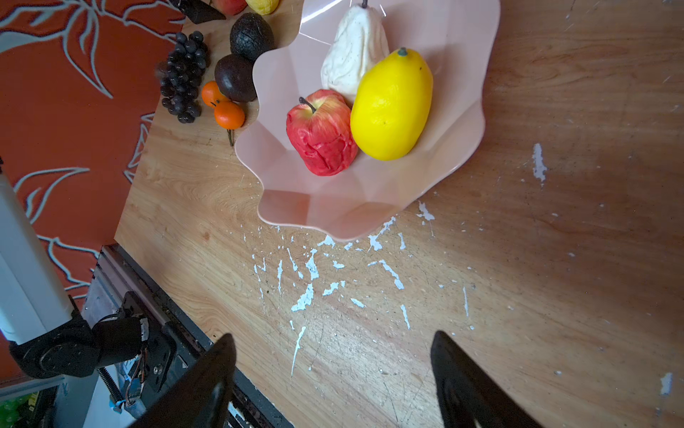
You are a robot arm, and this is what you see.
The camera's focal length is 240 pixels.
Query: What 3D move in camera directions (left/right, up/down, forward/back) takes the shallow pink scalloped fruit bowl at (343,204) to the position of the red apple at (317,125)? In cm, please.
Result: Left: 2.4 cm / up: 6.4 cm / back: 2.3 cm
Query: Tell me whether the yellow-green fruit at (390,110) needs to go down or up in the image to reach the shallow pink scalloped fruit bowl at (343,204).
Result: Down
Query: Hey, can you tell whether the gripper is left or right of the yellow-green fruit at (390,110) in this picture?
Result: Left
